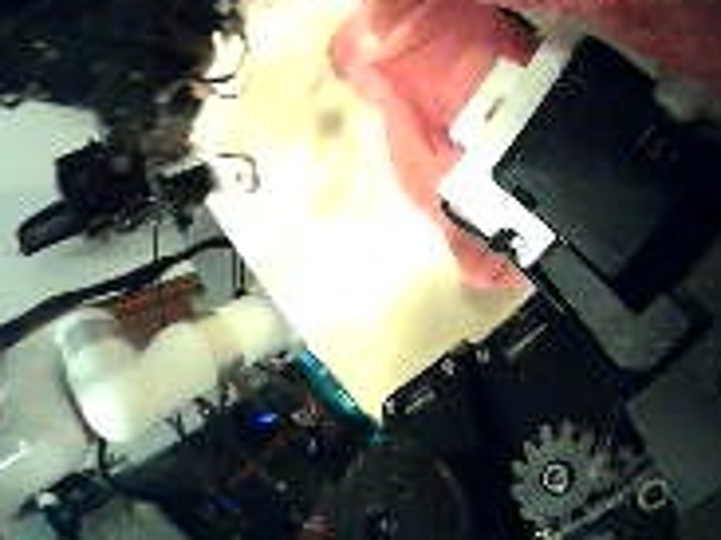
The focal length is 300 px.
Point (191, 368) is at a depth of 32.3 centimetres.
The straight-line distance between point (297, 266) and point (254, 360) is 15.0 centimetres.
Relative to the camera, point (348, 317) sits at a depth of 36.7 centimetres.
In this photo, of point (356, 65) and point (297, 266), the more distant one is point (297, 266).
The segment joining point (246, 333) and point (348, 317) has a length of 14.0 centimetres.
